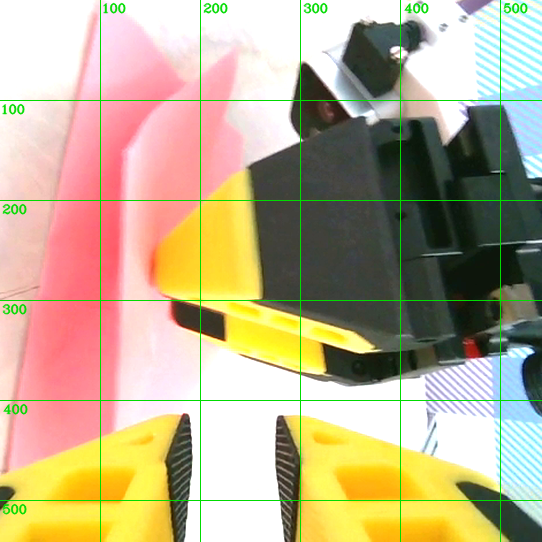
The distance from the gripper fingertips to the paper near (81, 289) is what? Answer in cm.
7.3
